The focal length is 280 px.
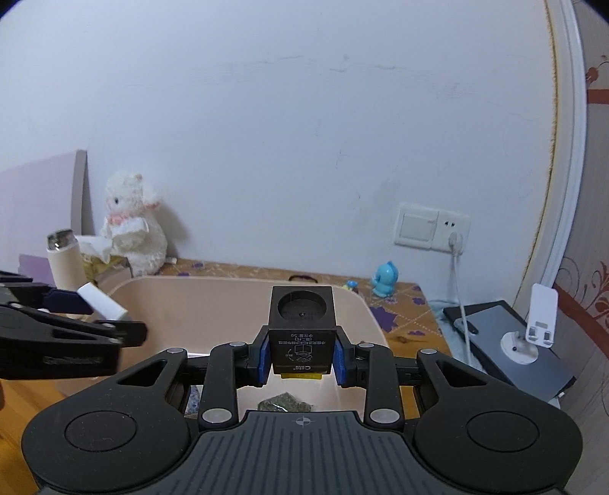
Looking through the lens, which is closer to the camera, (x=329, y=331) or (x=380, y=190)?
(x=329, y=331)

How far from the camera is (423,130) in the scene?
0.477 m

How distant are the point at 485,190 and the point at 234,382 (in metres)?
0.635

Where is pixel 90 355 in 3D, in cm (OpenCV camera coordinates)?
(-10.0, 4.2, 10.3)

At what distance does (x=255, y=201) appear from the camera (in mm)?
574

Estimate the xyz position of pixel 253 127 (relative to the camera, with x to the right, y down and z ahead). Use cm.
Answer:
(-9.4, -27.4, 50.9)

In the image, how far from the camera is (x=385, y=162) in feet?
1.689

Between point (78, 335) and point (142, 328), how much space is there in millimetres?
72

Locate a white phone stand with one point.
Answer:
(533, 343)

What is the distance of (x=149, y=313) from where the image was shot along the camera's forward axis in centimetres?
33.2

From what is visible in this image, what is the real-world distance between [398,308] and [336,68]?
0.475m

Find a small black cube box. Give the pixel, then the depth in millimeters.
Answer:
(302,328), 119 millimeters

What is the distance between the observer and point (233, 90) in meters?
0.478

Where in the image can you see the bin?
(190, 301)

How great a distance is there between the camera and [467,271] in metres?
0.591

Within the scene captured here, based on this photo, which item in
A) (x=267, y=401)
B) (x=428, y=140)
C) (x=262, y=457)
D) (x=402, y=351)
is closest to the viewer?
(x=262, y=457)

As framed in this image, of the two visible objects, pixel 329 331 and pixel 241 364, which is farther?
pixel 329 331

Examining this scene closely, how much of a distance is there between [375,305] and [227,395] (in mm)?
480

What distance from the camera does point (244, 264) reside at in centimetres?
63.9

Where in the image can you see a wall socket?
[432, 227]

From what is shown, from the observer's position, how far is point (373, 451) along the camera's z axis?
0.150 ft

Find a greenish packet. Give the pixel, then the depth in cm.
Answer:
[286, 403], 27.9 cm
